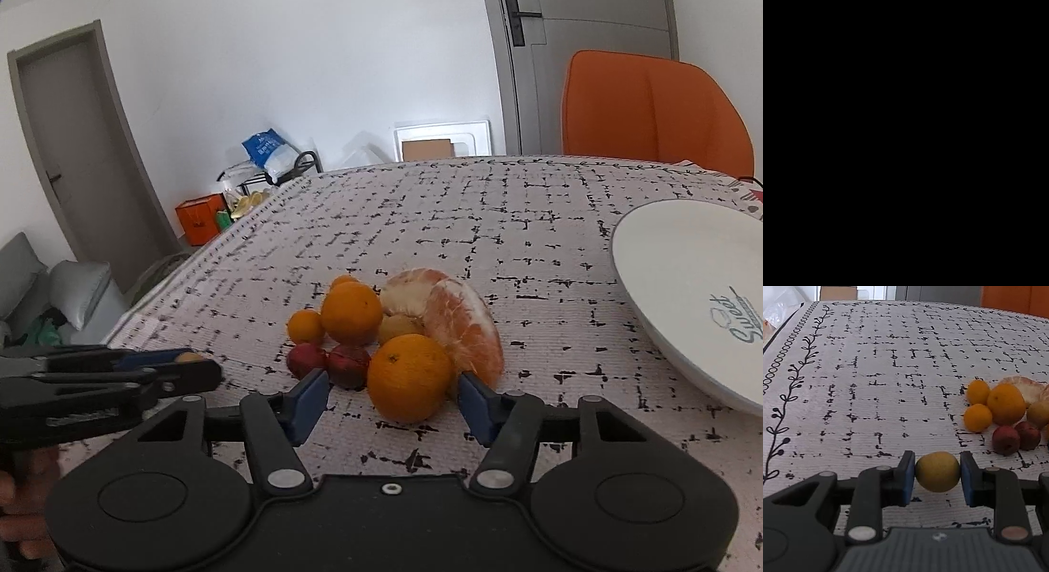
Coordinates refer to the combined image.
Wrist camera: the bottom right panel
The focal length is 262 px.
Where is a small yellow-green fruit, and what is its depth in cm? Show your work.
Pixel: (937, 471)
Edge pixels: (937, 451), (937, 492)
Apparent span = 492 - 451 = 41 px
Real span ~ 2.2 cm
Distance = focal length * real span / apparent span = 262 * 2.2 / 41 = 14.1 cm
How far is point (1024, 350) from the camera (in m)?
0.362
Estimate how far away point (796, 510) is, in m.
0.064
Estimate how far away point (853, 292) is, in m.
1.395
